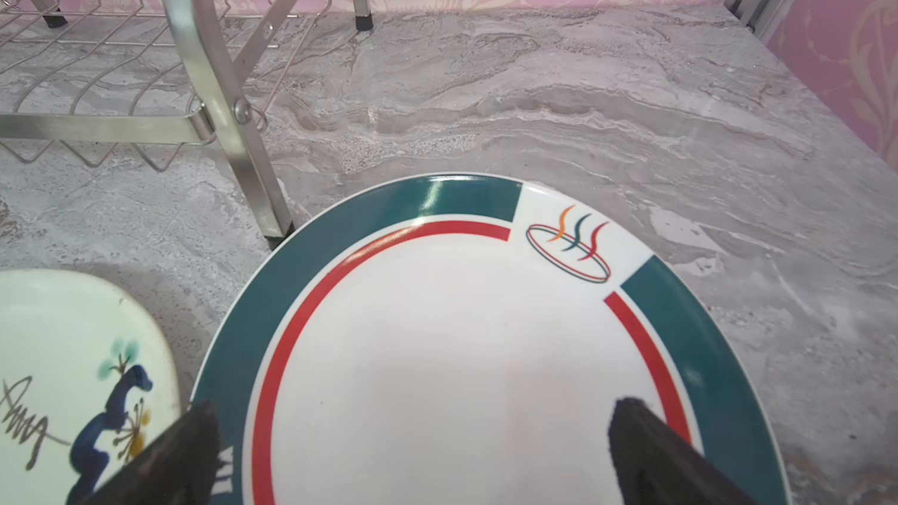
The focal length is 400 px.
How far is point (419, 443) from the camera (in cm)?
15.6
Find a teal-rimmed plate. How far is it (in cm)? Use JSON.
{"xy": [431, 347], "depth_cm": 18.0}
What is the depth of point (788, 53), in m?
0.369
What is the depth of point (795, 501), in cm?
14.0
